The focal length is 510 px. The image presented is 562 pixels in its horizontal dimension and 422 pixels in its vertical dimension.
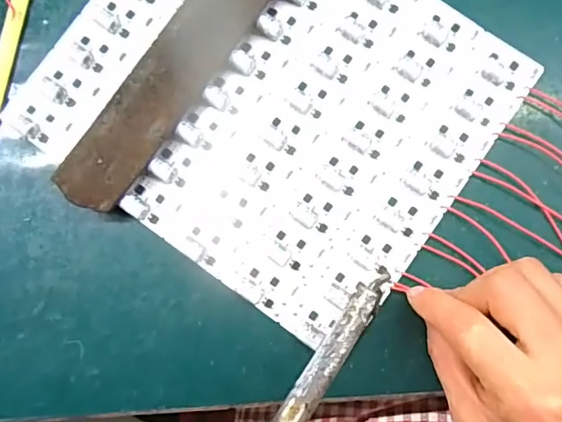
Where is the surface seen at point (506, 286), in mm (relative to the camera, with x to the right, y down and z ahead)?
(101, 33, 223)

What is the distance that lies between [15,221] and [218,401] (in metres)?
0.154

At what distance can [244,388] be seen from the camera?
286 mm

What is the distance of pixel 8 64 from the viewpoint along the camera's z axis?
311mm

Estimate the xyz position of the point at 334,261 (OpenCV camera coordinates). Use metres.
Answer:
(0.030, 0.028, 0.284)

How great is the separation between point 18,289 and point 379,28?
0.253 m

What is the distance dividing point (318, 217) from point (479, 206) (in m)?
0.090

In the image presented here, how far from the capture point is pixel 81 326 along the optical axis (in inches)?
11.47

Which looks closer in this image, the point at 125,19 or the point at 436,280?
the point at 436,280

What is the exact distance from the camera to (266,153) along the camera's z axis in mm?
293

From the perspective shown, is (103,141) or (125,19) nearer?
(103,141)

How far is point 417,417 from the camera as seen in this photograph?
33.0 cm

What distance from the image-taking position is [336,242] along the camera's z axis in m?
0.285

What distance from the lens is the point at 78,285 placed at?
0.966 ft

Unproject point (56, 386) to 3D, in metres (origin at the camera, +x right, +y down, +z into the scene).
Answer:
(-0.122, 0.096, 0.289)

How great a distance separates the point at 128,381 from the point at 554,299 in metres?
0.221

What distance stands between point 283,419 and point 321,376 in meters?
0.024

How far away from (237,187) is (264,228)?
0.028m

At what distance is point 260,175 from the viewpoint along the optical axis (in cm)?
29.1

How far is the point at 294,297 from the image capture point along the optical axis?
0.929ft
